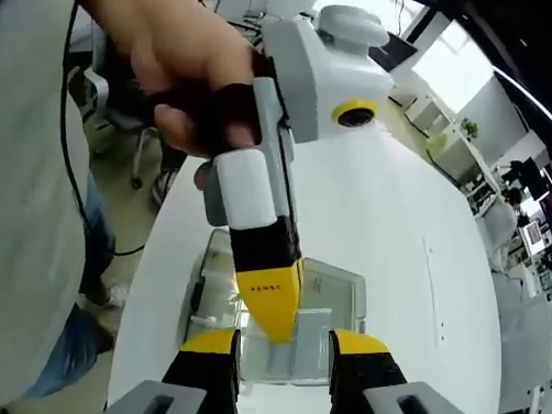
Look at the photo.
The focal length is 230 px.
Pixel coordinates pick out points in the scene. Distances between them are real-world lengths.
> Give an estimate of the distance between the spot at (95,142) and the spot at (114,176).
As the crow flies, the spot at (95,142) to the spot at (114,176) is 34.4cm.
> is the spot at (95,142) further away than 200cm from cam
No
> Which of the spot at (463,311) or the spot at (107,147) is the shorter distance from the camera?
In the depth comparison of the spot at (463,311) and the spot at (107,147), the closer one is the spot at (463,311).
